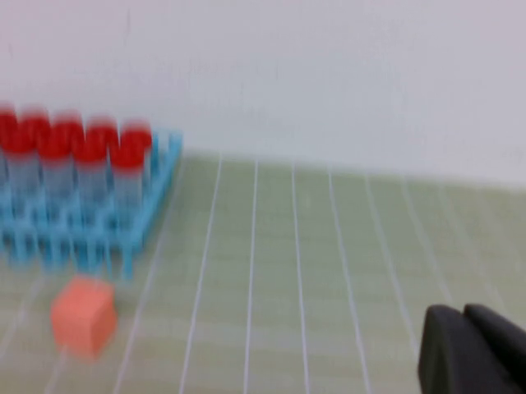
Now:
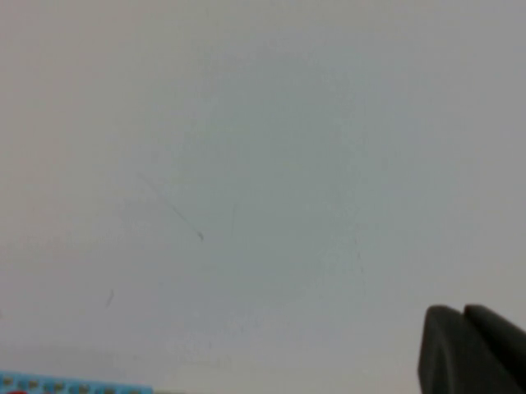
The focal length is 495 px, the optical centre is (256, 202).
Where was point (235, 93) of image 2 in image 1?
out of view
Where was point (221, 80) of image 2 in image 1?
out of view
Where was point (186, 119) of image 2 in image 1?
out of view
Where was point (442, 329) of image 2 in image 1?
on the gripper
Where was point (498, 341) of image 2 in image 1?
on the gripper
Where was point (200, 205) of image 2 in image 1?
out of view
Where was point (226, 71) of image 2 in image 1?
out of view
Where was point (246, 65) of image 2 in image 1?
out of view
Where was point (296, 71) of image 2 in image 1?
out of view
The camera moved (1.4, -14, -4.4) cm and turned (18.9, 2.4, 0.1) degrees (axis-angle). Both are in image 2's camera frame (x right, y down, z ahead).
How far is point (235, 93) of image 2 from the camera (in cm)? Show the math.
Same point in image 1: out of view, so can't triangulate
Depth by eye ≈ 46.5 cm
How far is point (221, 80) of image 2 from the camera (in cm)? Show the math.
Same point in image 1: out of view, so can't triangulate
Depth by eye ≈ 46.4 cm
